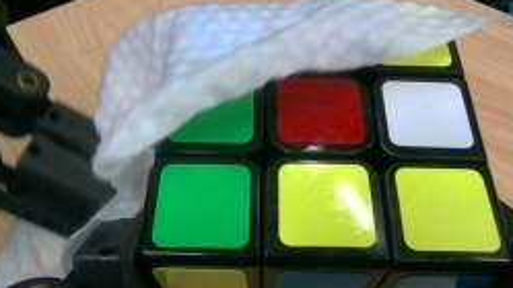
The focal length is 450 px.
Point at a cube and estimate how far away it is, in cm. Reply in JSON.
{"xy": [318, 223], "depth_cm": 6.5}
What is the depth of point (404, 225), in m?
0.065
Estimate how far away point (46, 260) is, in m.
0.115
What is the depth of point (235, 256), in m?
0.065
